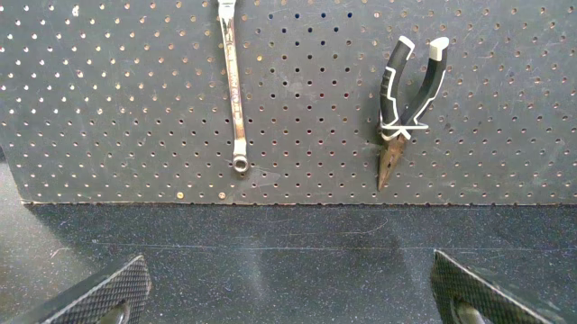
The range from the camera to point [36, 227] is 33.8 cm.
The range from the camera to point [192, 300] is 25.3 cm.
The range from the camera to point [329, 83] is 30.8 cm.
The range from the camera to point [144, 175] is 35.6 cm.
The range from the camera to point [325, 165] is 34.2 cm.
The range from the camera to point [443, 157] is 33.3 cm.
